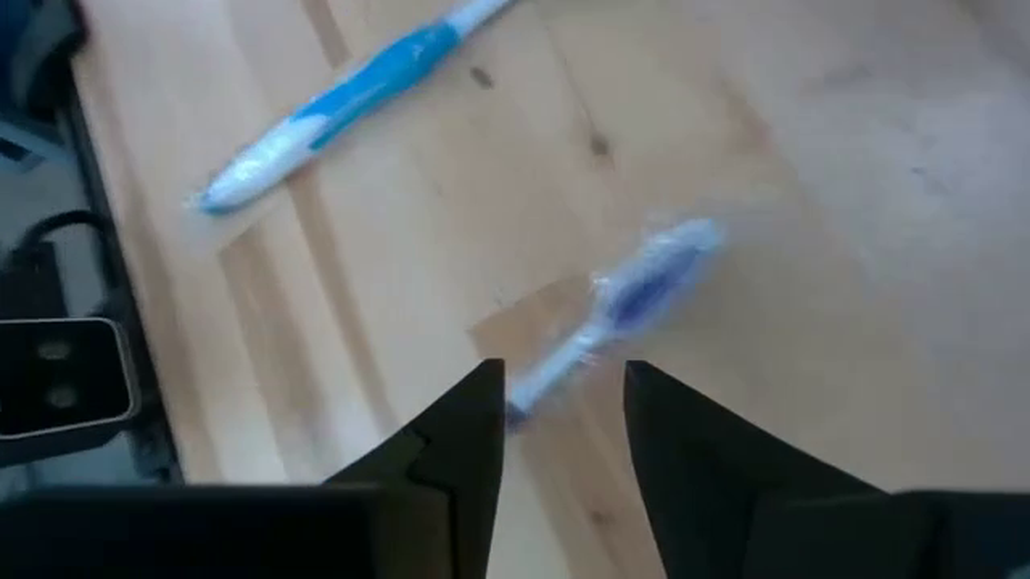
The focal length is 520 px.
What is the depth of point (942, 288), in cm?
10.0
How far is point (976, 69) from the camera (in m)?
0.098
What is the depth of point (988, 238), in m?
0.097
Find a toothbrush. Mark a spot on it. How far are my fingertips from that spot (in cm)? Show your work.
Where the fingertips would meet: at (565, 379), depth ≈ 10.9 cm
Toothbrush: at (406, 61), depth ≈ 15.0 cm
Ahead = object depth − fingertip depth = 15.0 − 10.9 = 4.1 cm
Right of the fingertips ≈ -4.2 cm
Down from the fingertips ≈ -8.5 cm
Distance = √(ahead² + right² + down²) = √(4.1² + (-4.2)² + (-8.5)²) = 10.3 cm
